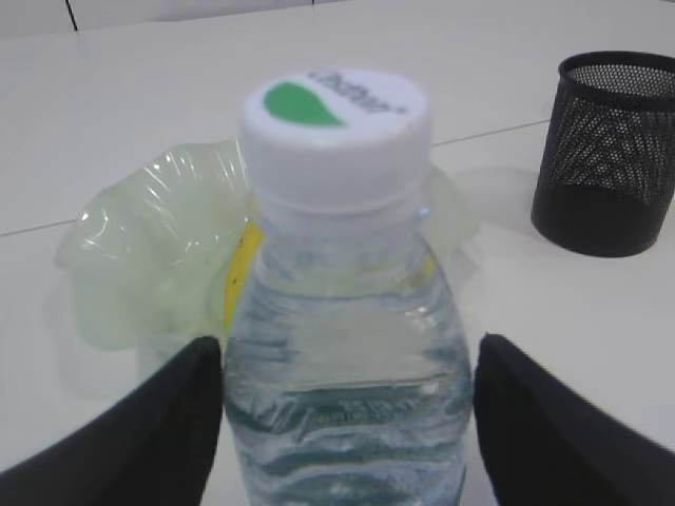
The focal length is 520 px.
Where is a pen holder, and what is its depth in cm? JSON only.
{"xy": [617, 157], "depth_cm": 29.4}
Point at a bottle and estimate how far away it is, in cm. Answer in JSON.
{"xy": [339, 157], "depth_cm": 7.5}
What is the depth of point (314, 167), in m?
0.077
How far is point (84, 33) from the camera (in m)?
0.806
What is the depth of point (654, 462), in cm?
6.9
